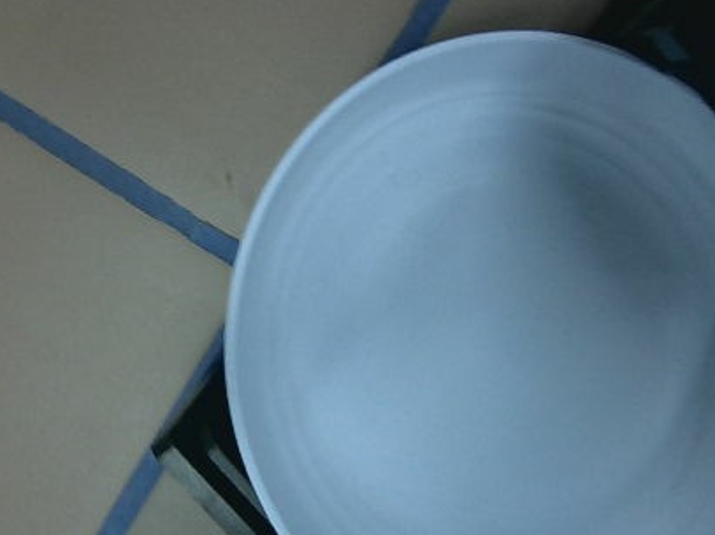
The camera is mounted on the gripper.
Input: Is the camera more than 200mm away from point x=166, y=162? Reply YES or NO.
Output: YES
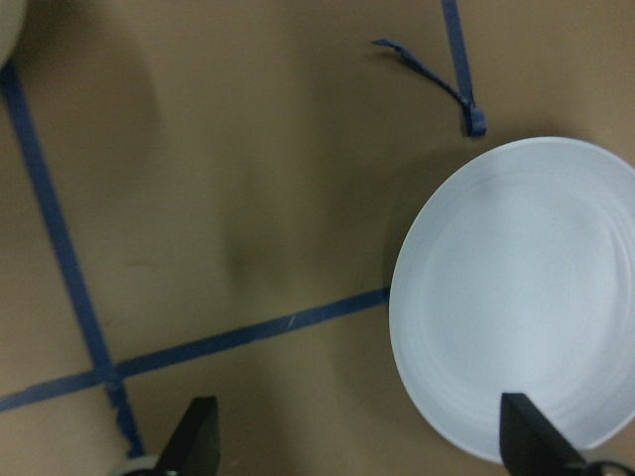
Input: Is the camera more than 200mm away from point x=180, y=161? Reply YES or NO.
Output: YES
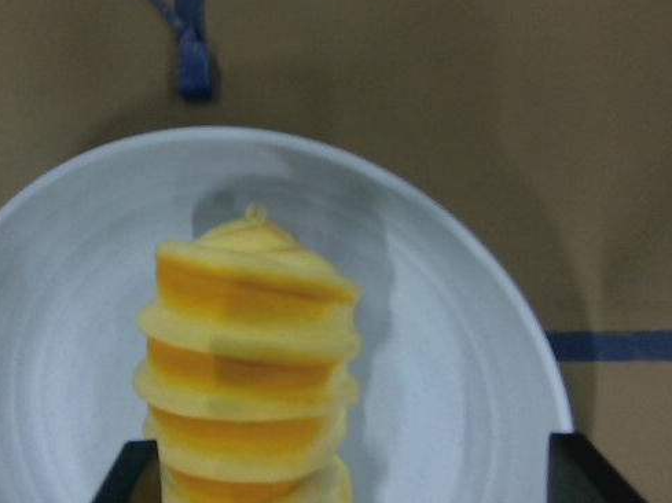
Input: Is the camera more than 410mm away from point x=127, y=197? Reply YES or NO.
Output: NO
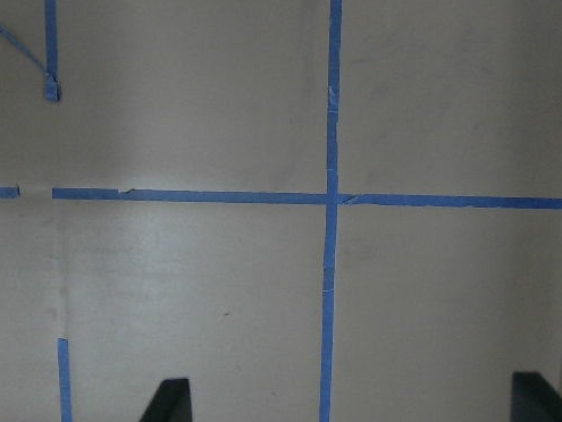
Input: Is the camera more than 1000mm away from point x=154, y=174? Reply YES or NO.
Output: NO
